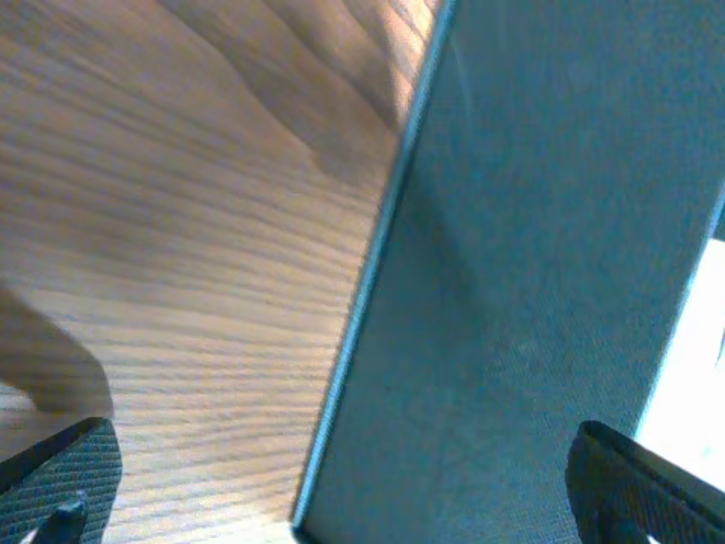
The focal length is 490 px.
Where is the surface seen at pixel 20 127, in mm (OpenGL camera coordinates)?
(-55, 23, -76)

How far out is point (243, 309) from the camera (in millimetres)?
120

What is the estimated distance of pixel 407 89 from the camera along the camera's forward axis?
5.67 inches

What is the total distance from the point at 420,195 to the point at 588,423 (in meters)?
0.073

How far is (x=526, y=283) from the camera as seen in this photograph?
0.120 m

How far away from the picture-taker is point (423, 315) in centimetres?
13.6

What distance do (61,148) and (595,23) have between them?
4.59 inches

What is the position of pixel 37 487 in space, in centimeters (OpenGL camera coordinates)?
(-4.8, -3.2, -7.0)

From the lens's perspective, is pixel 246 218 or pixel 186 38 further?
pixel 246 218

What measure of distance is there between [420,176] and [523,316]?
4.9 cm

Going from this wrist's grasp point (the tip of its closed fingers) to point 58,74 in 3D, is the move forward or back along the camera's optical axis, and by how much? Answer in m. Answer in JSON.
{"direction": "back", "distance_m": 0.017}

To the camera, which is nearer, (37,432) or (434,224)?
(37,432)

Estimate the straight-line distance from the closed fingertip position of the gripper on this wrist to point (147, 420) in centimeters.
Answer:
4.5

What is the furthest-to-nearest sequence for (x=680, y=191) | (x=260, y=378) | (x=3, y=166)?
(x=260, y=378) > (x=680, y=191) > (x=3, y=166)

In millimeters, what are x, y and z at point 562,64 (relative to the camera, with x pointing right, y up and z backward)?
(48, 50, -119)

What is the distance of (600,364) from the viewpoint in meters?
0.110

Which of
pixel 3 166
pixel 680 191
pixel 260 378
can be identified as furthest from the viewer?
pixel 260 378

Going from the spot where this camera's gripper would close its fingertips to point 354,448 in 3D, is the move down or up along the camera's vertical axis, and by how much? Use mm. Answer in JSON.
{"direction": "down", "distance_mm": 19}

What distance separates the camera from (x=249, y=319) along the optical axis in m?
0.123

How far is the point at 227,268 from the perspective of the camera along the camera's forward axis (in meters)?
0.114

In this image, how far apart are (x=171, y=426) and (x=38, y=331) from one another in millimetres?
40

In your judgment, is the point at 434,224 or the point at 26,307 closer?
the point at 26,307

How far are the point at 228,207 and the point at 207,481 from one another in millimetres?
73

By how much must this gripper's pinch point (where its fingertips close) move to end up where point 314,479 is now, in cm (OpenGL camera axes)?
(-1.0, -3.3, -6.1)

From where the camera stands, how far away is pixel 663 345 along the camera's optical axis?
0.340ft

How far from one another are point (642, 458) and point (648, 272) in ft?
0.144

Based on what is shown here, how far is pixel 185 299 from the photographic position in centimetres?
10.7
